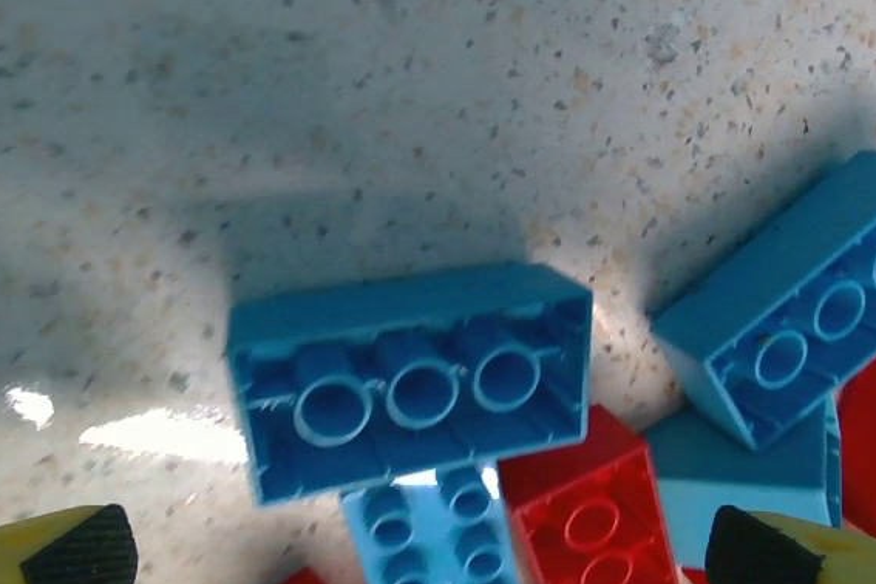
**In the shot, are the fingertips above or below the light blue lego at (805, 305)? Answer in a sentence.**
The fingertips appear below the light blue lego at (805, 305) in the shot.

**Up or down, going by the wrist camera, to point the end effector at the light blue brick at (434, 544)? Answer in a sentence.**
Camera frame says down.

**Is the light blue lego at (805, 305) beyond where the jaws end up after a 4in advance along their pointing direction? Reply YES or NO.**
NO

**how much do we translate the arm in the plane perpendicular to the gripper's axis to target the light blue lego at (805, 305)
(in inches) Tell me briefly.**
About 3.2in right and 0.7in up.

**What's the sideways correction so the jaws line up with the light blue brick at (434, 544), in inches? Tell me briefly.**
Looks like 0.1in right.

